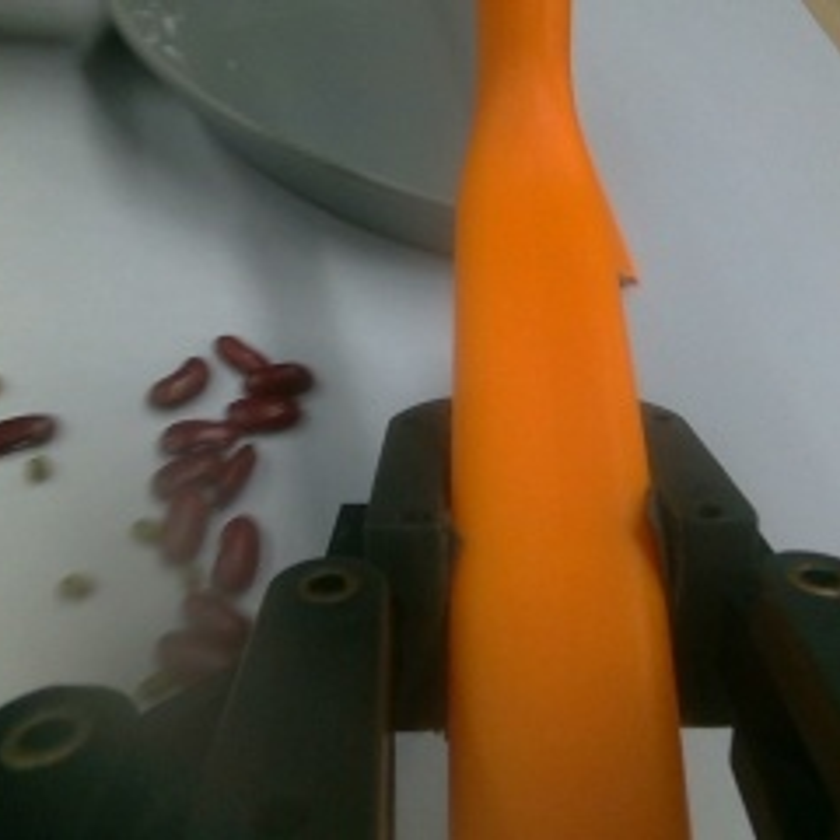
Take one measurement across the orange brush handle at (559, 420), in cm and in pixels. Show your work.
Real size ~ 2.1 cm
Opposite edges: (454, 424), (640, 417)
Apparent size = sqrt((640 - 454)**2 + (424 - 417)**2) = 186 px
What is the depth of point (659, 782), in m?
0.066
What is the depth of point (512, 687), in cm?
7.1
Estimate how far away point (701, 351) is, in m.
0.222
